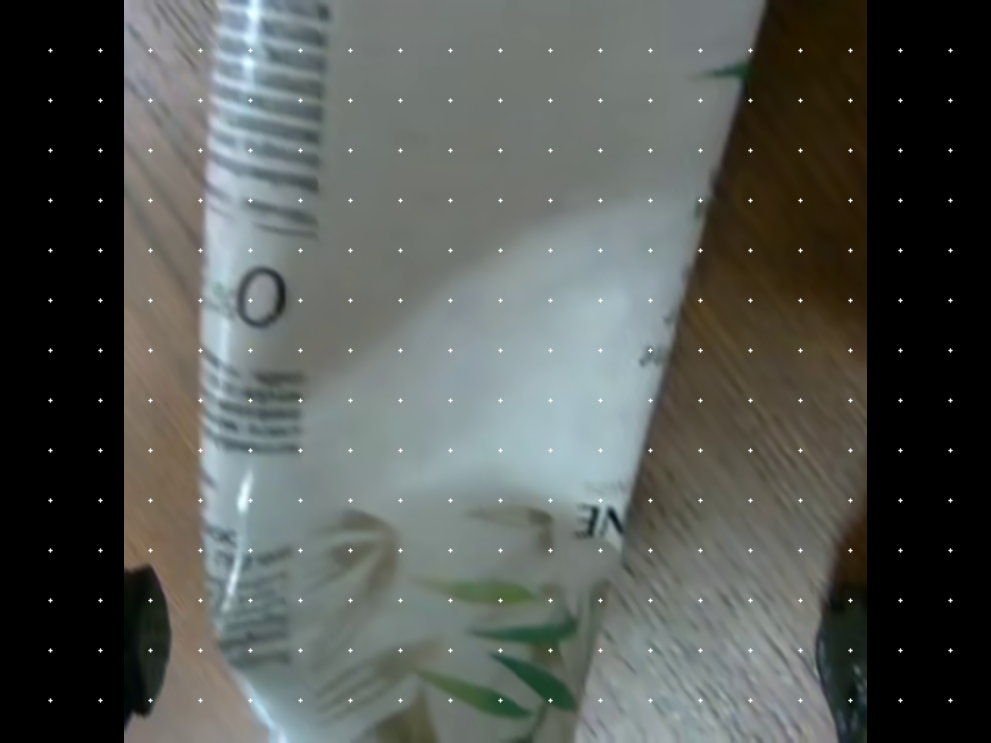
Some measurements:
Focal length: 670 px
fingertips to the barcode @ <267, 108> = 7 cm
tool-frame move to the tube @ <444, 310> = Left by 0 cm, up by 5 cm, back by 0 cm
